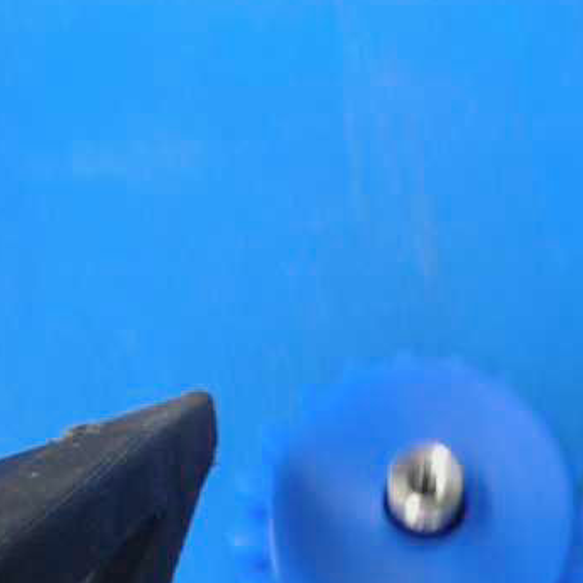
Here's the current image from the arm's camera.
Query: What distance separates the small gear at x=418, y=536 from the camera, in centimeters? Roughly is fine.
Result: 17 centimeters
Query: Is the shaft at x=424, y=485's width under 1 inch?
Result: yes
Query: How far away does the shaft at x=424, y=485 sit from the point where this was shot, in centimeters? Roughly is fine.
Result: 17 centimeters
